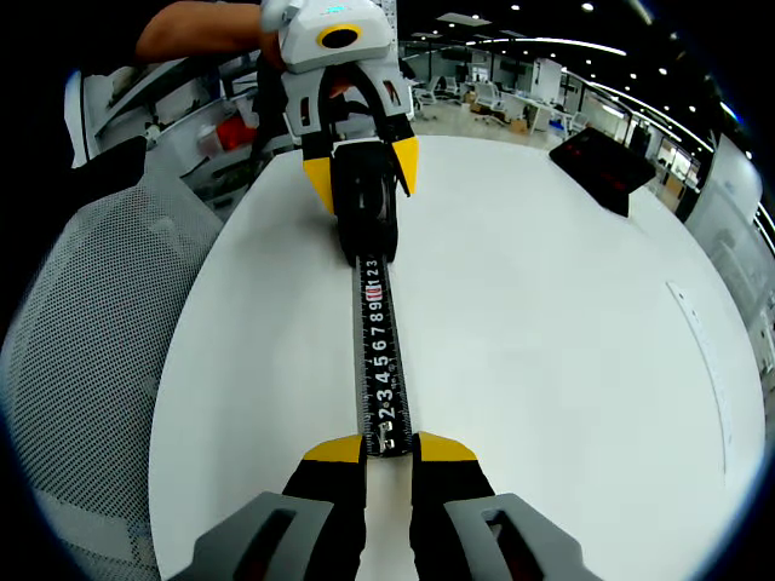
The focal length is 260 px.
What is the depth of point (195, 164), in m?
0.797
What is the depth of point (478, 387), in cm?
14.0
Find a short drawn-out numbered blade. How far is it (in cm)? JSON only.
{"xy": [383, 390], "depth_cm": 13.1}
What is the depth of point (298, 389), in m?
0.143
